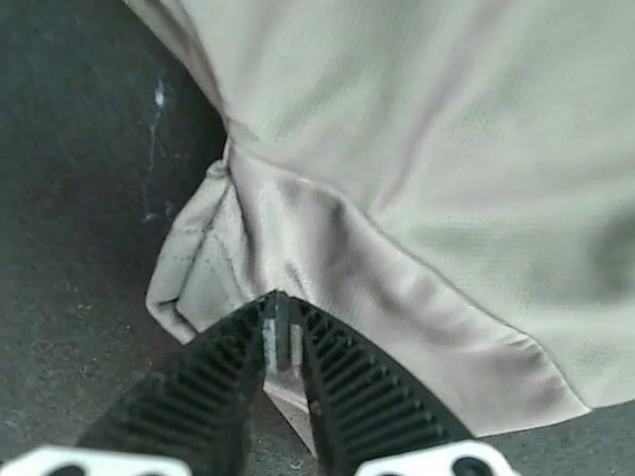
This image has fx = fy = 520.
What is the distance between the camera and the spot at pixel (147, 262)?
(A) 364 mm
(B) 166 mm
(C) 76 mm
B
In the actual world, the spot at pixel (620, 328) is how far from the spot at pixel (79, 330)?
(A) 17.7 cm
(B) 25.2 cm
A
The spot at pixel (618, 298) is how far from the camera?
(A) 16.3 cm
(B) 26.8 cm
A
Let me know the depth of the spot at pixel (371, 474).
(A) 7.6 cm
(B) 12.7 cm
A
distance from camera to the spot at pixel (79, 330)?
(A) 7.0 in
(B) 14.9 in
A
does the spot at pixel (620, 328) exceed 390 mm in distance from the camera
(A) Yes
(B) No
B
